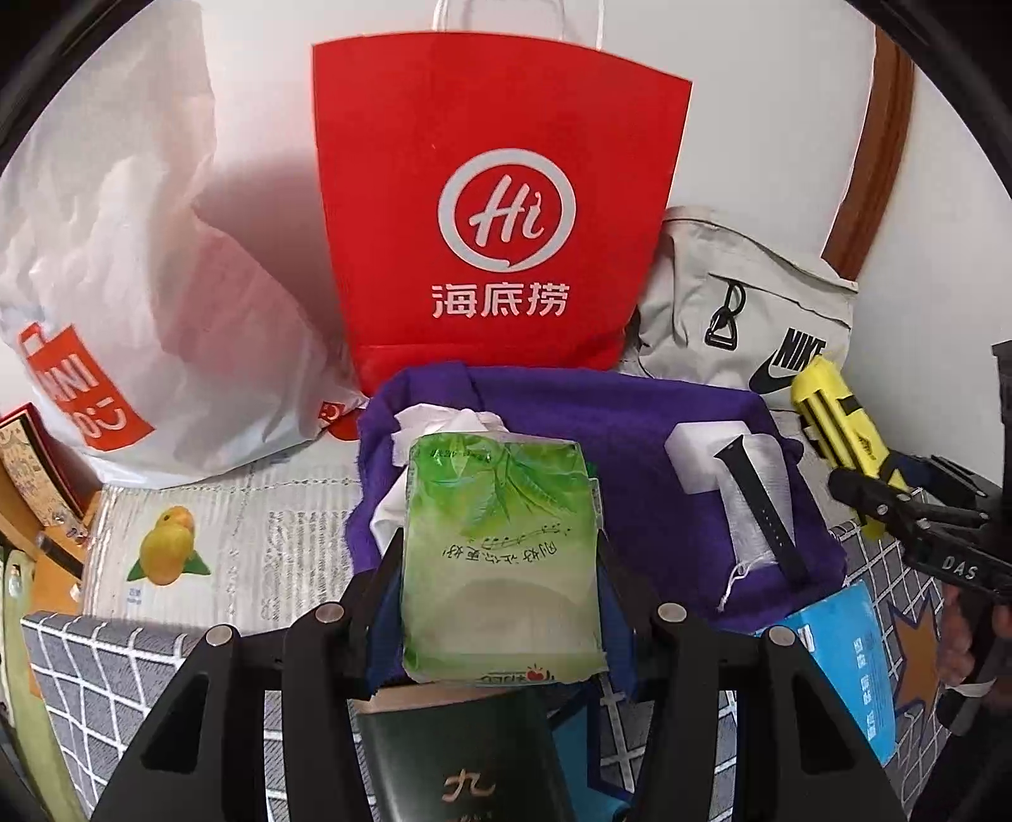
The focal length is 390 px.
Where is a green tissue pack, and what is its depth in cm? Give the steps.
Pixel: (500, 532)
Edge pixels: (403, 561), (595, 554)
Apparent span = √((595 - 403)² + (561 - 554)²) = 192 px
Real span ≈ 5.2 cm
Depth = focal length · real span / apparent span = 390 · 5.2 / 192 = 10.6 cm
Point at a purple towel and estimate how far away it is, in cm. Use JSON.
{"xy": [669, 535], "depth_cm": 25.2}
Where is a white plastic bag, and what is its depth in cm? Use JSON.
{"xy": [177, 367], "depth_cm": 14.6}
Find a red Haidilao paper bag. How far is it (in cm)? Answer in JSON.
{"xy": [497, 175], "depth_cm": 18.8}
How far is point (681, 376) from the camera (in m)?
0.329
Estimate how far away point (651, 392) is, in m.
0.309
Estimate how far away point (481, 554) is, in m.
0.099
